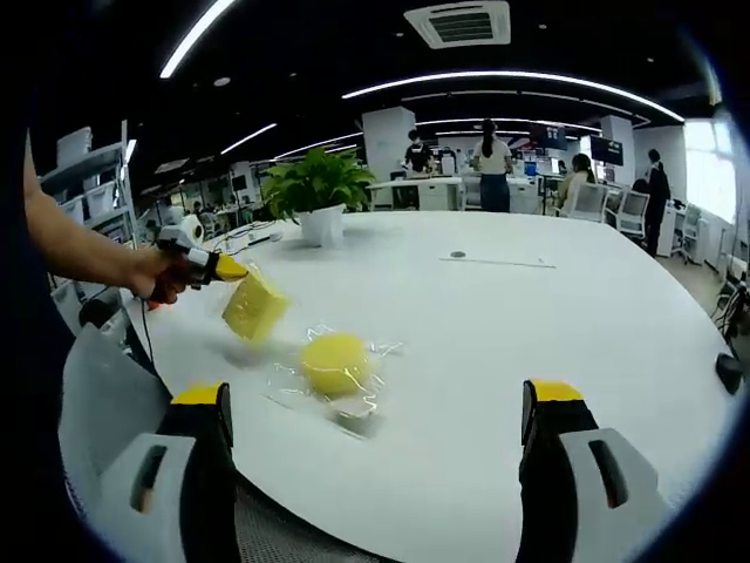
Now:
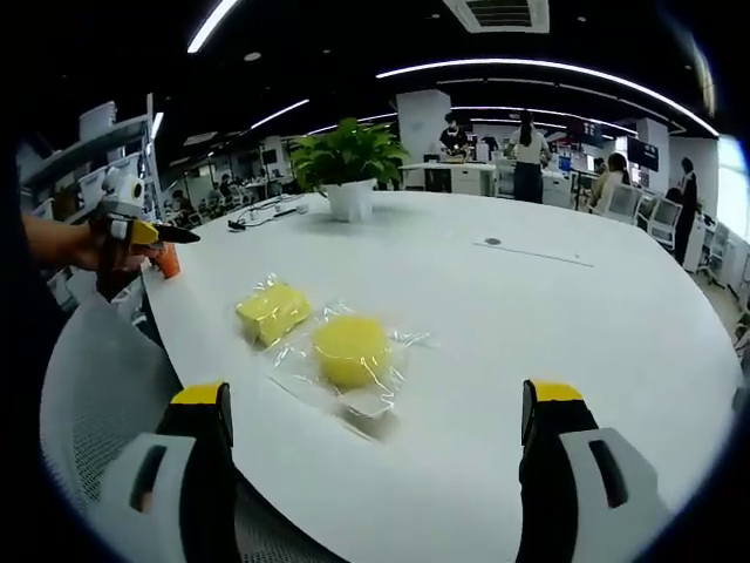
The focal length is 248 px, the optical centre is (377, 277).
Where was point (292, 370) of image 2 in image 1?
[283, 385]
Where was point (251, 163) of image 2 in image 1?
[221, 190]
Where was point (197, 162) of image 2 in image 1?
[168, 190]
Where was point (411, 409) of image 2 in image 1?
[393, 408]
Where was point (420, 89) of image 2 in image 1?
[384, 108]
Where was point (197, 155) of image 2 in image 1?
[168, 182]
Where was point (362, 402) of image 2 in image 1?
[349, 406]
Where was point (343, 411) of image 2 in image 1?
[333, 414]
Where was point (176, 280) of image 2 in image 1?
[161, 311]
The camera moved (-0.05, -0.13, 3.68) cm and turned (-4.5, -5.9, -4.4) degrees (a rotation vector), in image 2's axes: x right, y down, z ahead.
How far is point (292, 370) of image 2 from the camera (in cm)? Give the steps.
Match in image 1: (283, 385)
Lens distortion: too large to triangulate
Estimated depth: about 25.9 cm
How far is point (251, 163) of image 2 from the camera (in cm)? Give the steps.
Match in image 1: (221, 190)
Lens distortion: too large to triangulate
Estimated depth: about 521.1 cm
